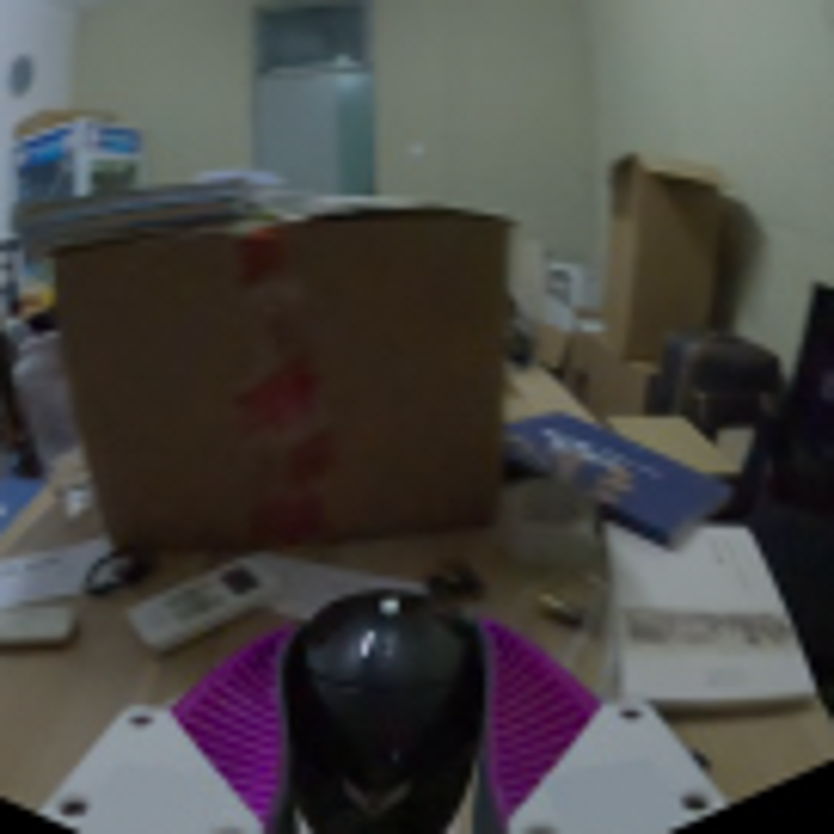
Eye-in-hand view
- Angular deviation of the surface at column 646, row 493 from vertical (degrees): 84°
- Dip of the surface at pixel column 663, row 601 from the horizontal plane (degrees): 1°
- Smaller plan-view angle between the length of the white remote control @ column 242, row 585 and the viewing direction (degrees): 44°
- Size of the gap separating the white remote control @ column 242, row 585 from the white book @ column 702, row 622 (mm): 285 millimetres
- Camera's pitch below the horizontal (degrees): 21°
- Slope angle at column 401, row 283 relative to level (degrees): 90°
